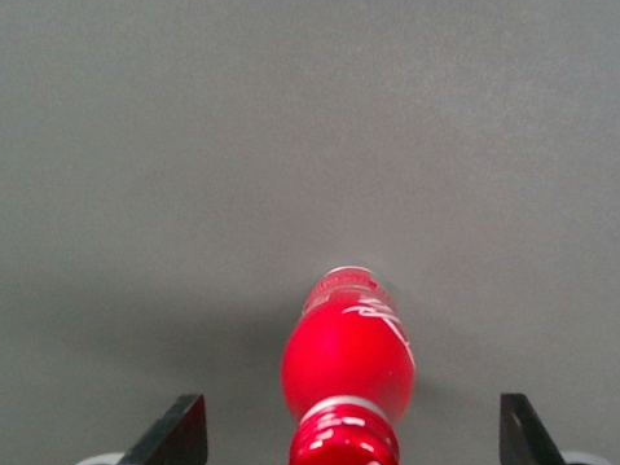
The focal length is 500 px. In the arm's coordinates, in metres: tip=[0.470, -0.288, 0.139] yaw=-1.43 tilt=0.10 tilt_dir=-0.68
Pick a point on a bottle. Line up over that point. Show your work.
Bottle: pixel (347, 419)
Going straight down, the gripper lands at: (347, 402)
Error right in the image ≈ 0.000 m
Error up in the image ≈ 0.012 m (measured in the arm's xy plane; from this camera angle, the point appears below the landing spot)
Image right, in the arm's axes = (cos(yaw), sin(yaw)) = (cos(-1.43), sin(-1.43)) = (0.140, -0.990)
Image up, in the arm's axes = (-sin(yaw), cos(yaw)) = (0.990, 0.140)
Move = error right × image right + error up × image up = 0.000 × (0.140, -0.990) + 0.012 × (0.990, 0.140) = (0.012, 0.002) m
New position = tip + move = (0.470, -0.288) + (0.012, 0.002) = (0.482, -0.286) m
Length of the move = √(0.012² + 0.002²) = 0.012 m
Lined up before moving (within 0.02 m)? 0.012 < 0.02, so yes
